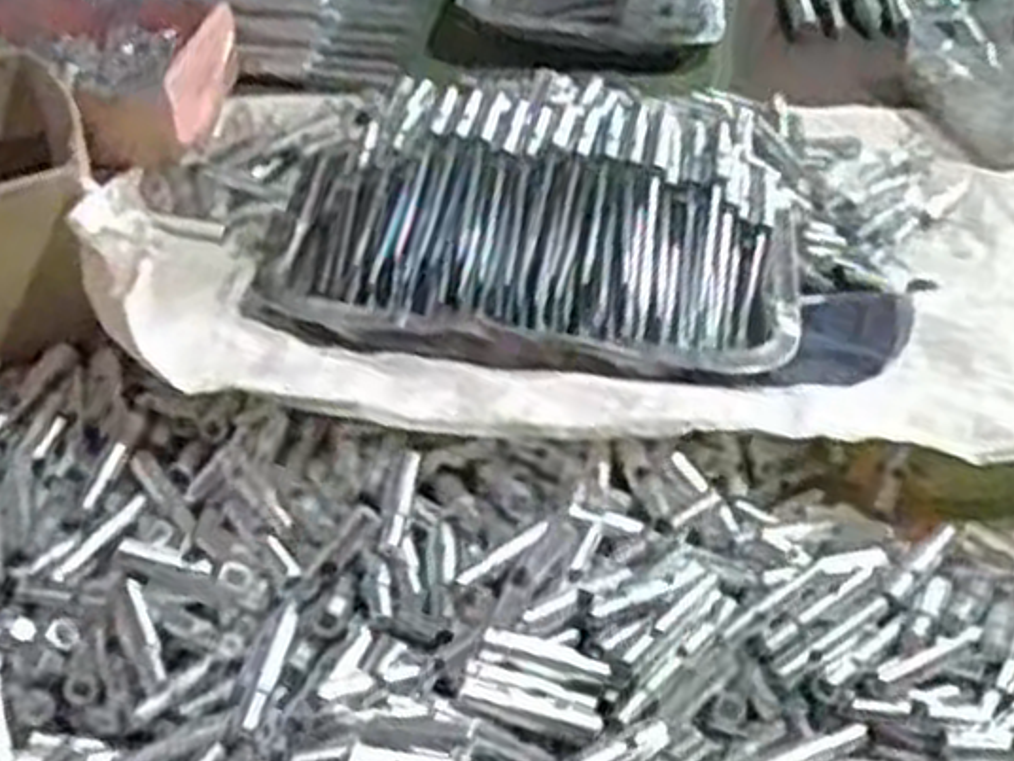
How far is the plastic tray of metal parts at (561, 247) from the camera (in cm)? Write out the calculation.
Edge pixels: (269, 233), (802, 279)
Actual span ≈ 26.6 cm
Apparent span = √((802 − 269)² + (279 − 233)²) = 535 px
Focal length ≈ 1500 px
Depth = focal length × actual span / apparent span = 1500 × 26.6 / 535 = 74.6 cm
